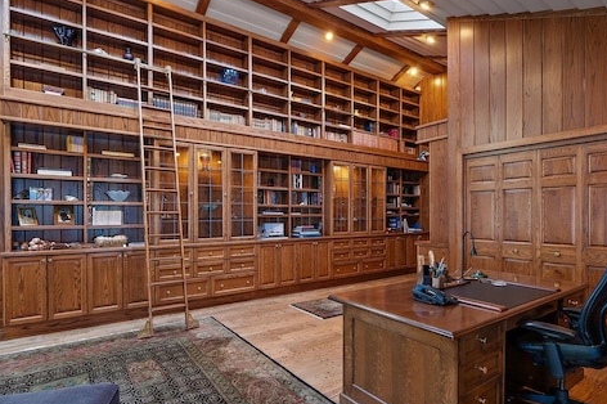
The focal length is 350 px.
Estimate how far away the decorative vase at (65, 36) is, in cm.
393.8
